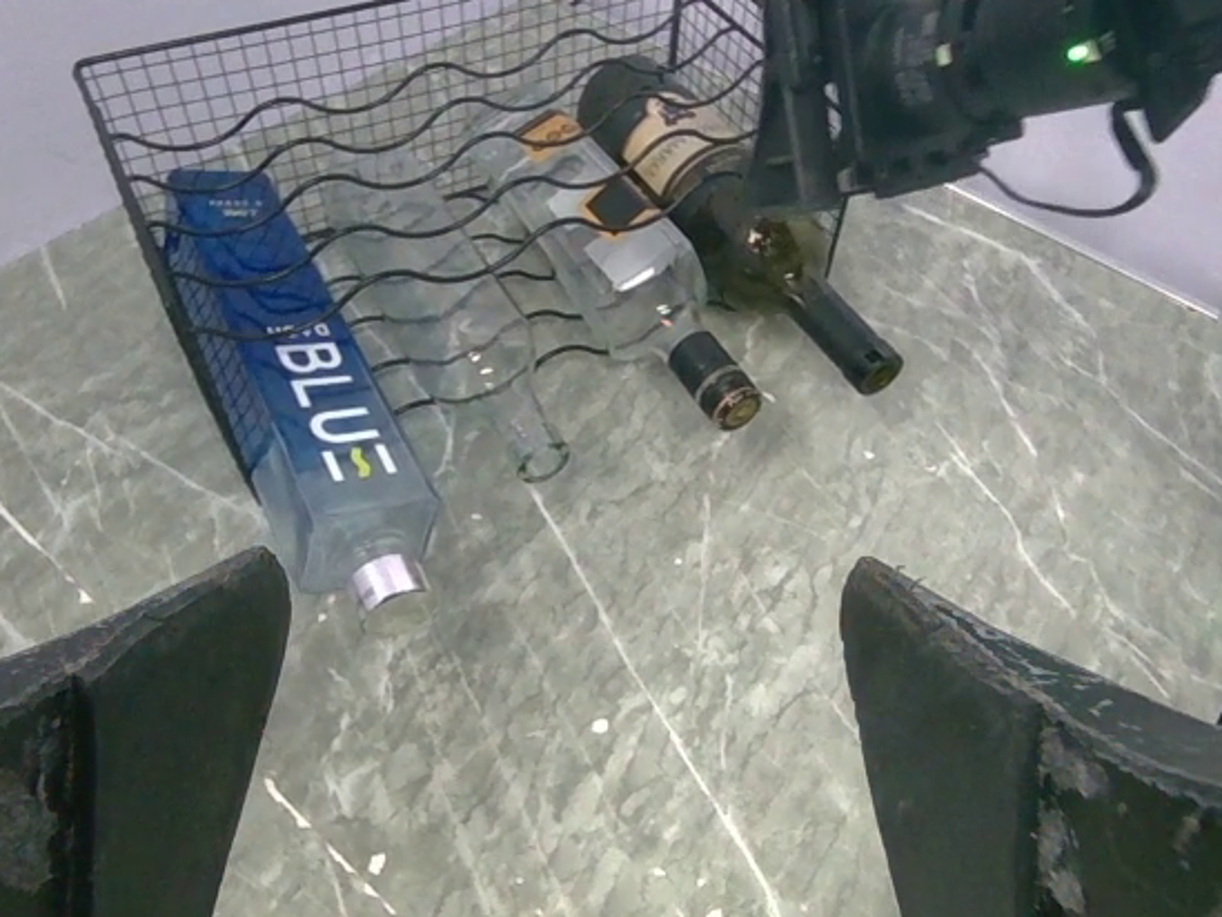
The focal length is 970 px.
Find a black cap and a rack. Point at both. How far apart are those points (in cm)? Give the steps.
Black cap: pixel (724, 392), depth ~ 48.7 cm
Rack: pixel (370, 76), depth ~ 75.6 cm
Difference in the image plane ~ 36.2 cm
Depth difference = 75.6 - 48.7 = 26.9 cm
Straight-line distance = sqrt(difference in the image plane**2 + depth difference**2) = sqrt(36.2**2 + 26.9**2) = 45.1 cm
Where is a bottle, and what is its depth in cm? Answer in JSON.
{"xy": [664, 132], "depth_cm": 59.1}
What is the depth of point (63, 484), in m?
0.507
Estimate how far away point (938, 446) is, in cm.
55.3
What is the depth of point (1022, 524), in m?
0.522
